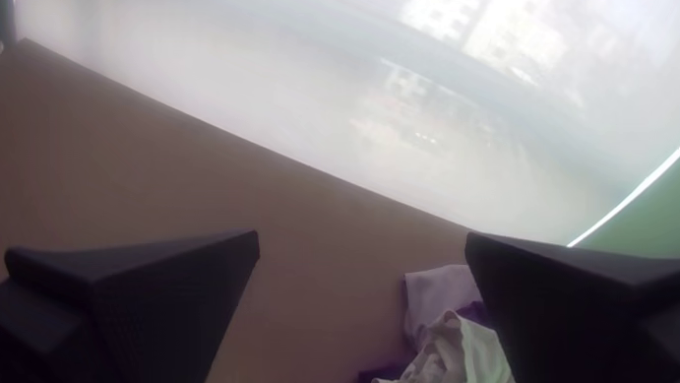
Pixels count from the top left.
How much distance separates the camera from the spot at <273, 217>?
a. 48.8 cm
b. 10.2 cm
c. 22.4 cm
a
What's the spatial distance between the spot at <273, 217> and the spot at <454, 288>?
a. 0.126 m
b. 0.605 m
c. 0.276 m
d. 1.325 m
c
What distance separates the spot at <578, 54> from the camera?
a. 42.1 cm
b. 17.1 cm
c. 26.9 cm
a
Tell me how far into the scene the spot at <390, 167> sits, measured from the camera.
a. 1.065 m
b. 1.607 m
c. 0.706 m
c
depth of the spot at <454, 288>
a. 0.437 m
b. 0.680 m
a
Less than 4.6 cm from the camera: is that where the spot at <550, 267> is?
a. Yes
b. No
b
